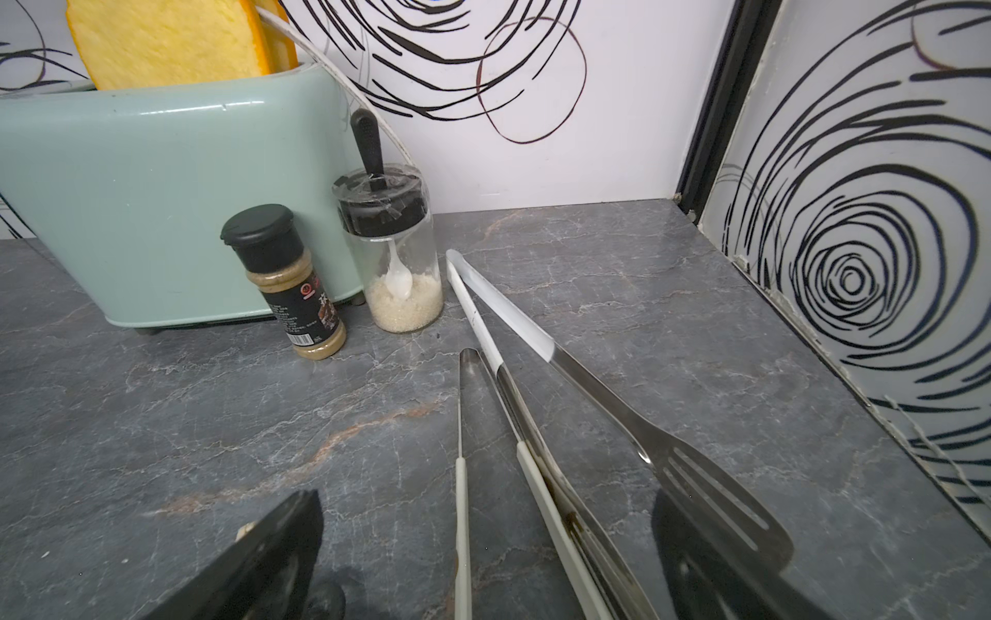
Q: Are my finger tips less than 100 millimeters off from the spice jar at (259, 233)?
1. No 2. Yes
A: 1. No
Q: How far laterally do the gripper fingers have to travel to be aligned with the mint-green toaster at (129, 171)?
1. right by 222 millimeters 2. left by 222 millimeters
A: 2. left by 222 millimeters
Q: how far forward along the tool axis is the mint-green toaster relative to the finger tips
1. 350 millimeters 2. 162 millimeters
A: 2. 162 millimeters
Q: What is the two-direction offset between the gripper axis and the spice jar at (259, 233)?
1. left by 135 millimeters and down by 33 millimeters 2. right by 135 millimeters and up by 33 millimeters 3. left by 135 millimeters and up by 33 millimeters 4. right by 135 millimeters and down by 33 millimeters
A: 3. left by 135 millimeters and up by 33 millimeters
